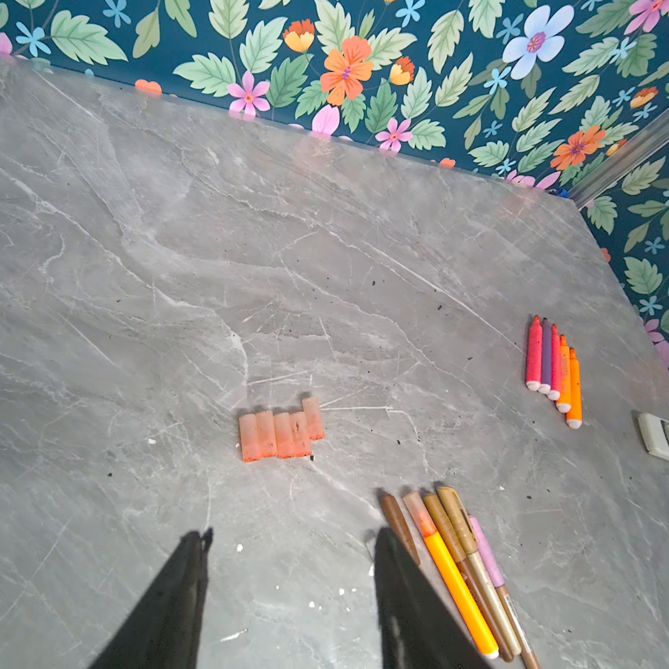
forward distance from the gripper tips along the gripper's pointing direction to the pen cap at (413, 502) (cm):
18.6
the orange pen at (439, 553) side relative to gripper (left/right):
right
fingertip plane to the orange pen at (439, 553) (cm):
15.7
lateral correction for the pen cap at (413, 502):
right
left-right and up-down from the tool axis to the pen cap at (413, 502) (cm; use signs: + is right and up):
[10.9, -20.2]
